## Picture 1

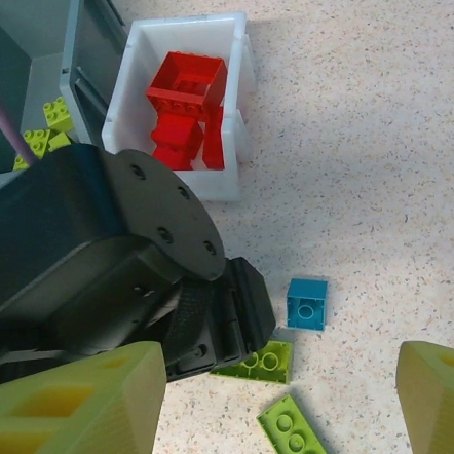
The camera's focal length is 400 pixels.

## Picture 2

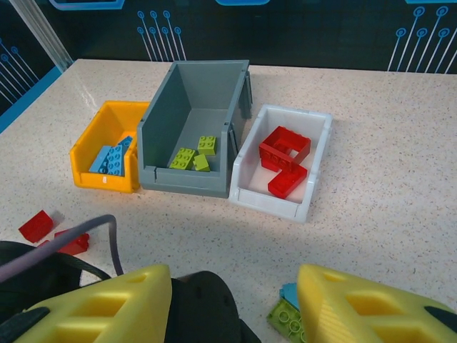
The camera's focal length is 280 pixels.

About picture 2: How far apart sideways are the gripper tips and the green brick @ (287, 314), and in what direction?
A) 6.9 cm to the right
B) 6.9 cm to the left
A) 6.9 cm to the right
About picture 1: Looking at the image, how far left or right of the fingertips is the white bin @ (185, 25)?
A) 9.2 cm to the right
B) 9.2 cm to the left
B) 9.2 cm to the left
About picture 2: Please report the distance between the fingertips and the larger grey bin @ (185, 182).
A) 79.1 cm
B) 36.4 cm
B) 36.4 cm
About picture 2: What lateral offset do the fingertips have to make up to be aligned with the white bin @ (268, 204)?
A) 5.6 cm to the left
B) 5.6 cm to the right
B) 5.6 cm to the right
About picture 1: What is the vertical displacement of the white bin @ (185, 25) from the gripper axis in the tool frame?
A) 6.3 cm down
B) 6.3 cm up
B) 6.3 cm up
